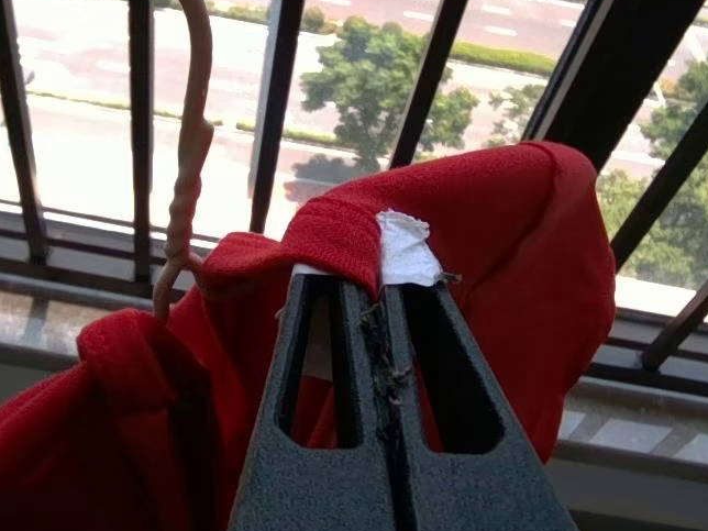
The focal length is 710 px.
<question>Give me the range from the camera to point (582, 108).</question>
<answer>Its depth is about 65.2cm.</answer>
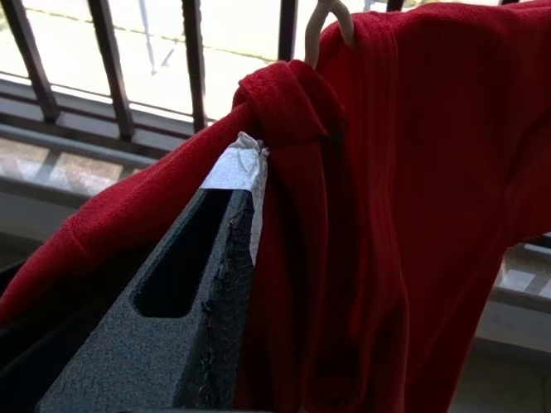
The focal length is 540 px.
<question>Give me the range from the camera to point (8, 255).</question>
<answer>Its depth is about 119.1cm.</answer>
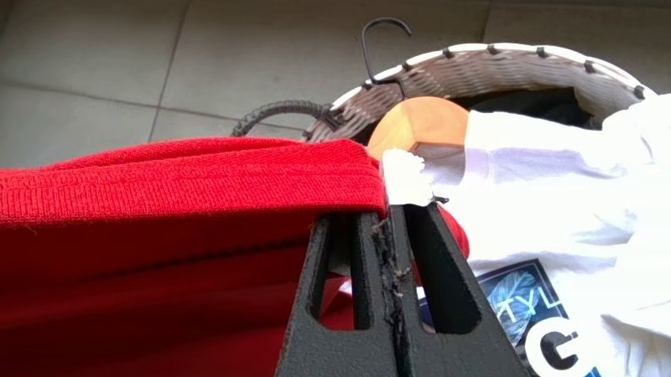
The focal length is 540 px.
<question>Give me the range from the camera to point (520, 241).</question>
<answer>Its depth is about 41.1cm.</answer>
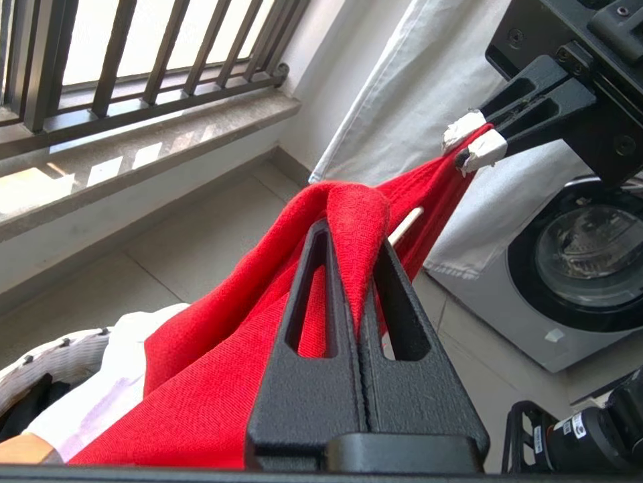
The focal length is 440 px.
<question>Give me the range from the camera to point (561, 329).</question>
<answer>Its depth is about 149.4cm.</answer>
